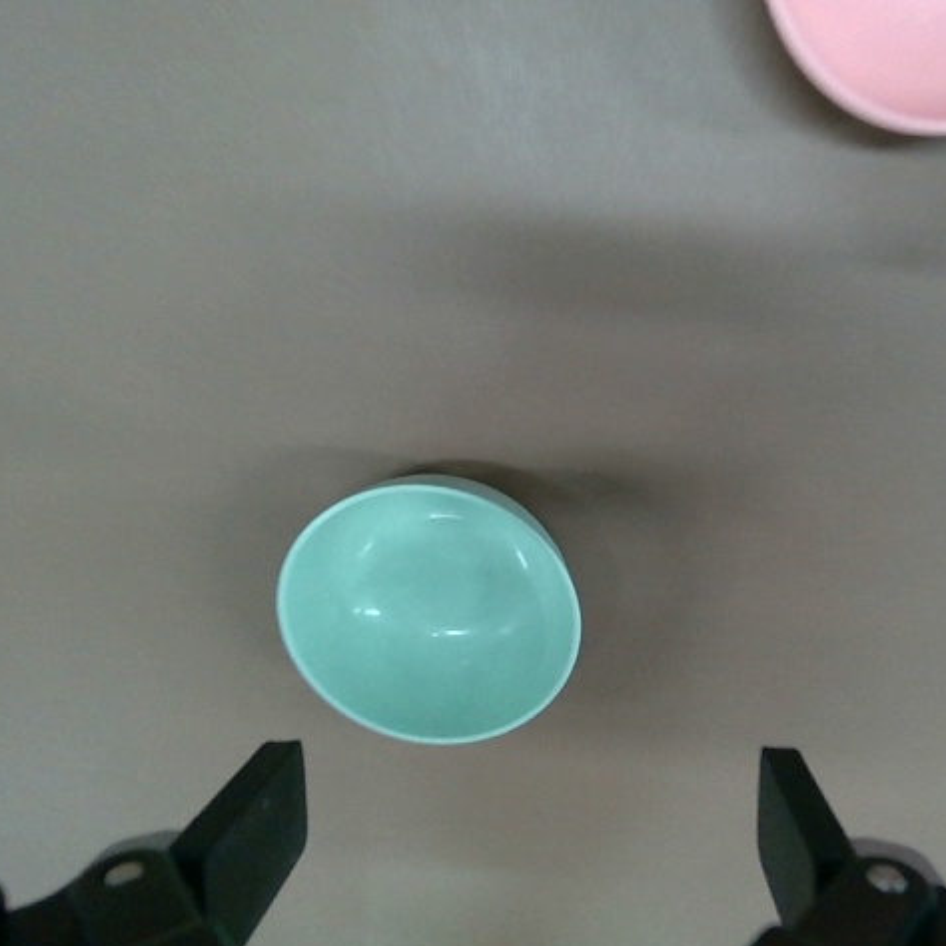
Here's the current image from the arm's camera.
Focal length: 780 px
Question: How far should I advance the hand so its fingertips are level with the pink bowl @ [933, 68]?
A) 28.1 centimeters
B) 107.3 centimeters
C) 14.4 centimeters
D) 54.9 centimeters
Answer: C)

Question: If I want the fingers aimed exactly at the pink bowl, how do I shift them without going forward?
A) 14.0 centimeters to the left / 19.8 centimeters down
B) 14.0 centimeters to the right / 19.8 centimeters up
C) 14.0 centimeters to the right / 19.8 centimeters down
D) 14.0 centimeters to the left / 19.8 centimeters up
Answer: B)

